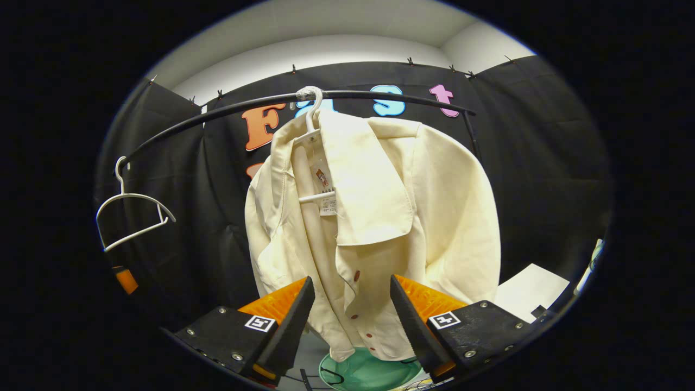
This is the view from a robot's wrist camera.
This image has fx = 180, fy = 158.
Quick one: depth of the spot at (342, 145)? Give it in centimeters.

17.0 cm from the camera.

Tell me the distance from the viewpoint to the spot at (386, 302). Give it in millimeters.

Estimated at 210 mm.

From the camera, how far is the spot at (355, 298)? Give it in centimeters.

I'd estimate 19.2 cm.

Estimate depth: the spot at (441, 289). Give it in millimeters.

Roughly 153 mm from the viewpoint.

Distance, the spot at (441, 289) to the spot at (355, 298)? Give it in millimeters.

Best guess: 109 mm.

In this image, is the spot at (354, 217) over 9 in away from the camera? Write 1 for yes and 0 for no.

0

